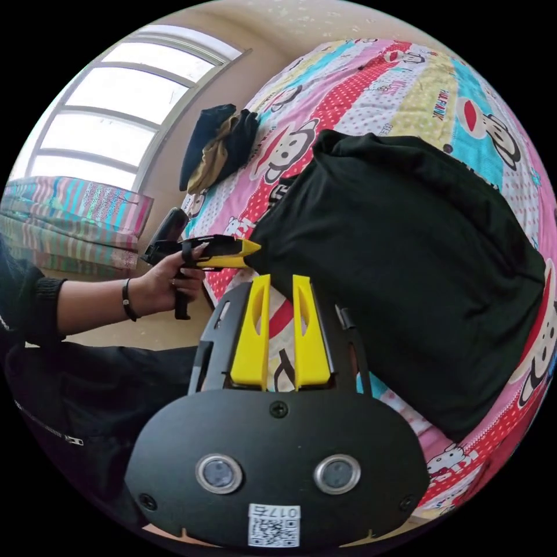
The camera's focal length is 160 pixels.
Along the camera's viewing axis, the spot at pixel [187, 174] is 17.9 inches out.
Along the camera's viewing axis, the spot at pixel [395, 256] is 5.9 inches out.
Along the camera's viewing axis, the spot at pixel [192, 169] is 17.1 inches out.
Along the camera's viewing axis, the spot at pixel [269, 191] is 12.4 inches out.
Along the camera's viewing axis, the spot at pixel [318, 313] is 3.4 inches out.
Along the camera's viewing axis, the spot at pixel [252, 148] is 15.5 inches out.
